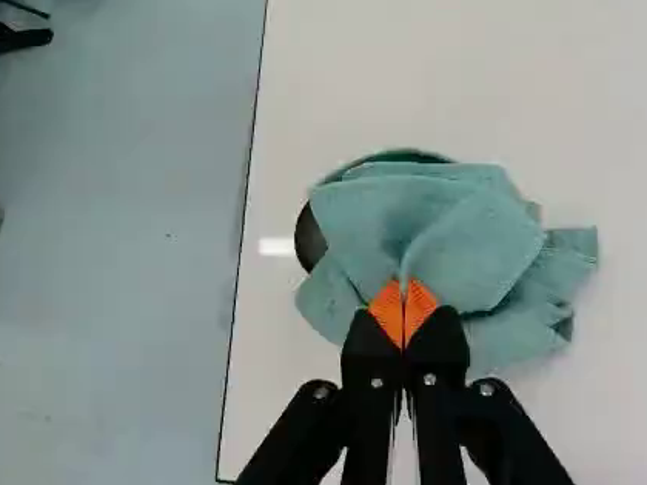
Okay, the spot at (79, 96) versus the spot at (316, 394): which one's closer to the camera?
the spot at (316, 394)
how far between the spot at (79, 96) and the spot at (63, 217)
Report lengths in centimetres. Say it as you would aloud.
fifty-eight centimetres
Looking at this photo, what's the depth of the spot at (116, 43)? Report lengths in centimetres. Say it as you would aloud.
one hundred eighty-three centimetres
please estimate depth for the spot at (140, 182)
Report lengths in centimetres. Say it as you would aloud.
one hundred fifty-five centimetres
How far away from the viewer does the spot at (607, 233) sit? Report lengths in centimetres. Say it as you would aloud.
twenty-one centimetres
Work out how far the spot at (63, 217) is from the camera's viewpoint. Report lengths in centimetres. Say it as you would aloud.
one hundred sixty-seven centimetres
How long would a straight line from the spot at (140, 182) to the spot at (116, 43) be? Report lengths in centimetres. Say it as you would aloud.
seventy-six centimetres
